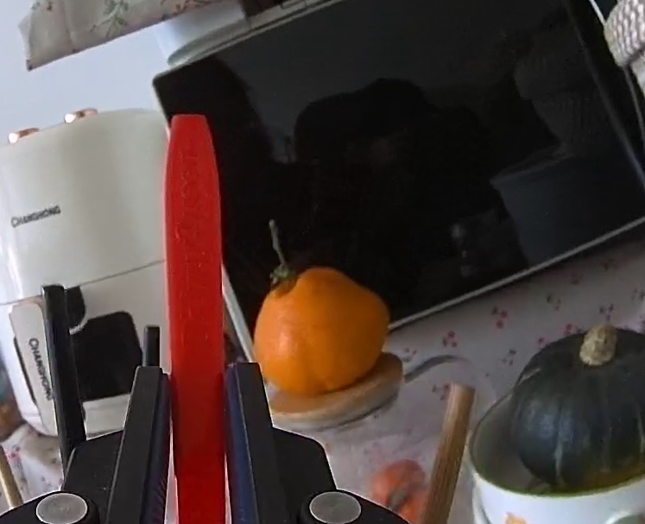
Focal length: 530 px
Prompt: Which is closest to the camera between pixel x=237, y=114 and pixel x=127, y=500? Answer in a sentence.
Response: For pixel x=237, y=114 versus pixel x=127, y=500, closer to the camera is pixel x=127, y=500.

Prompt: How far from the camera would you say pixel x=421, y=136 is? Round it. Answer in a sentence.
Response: Pixel x=421, y=136 sits 47 cm from the camera.

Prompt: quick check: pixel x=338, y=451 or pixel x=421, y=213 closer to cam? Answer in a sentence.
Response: In this photo, of pixel x=338, y=451 and pixel x=421, y=213, the one closer to the camera is pixel x=338, y=451.

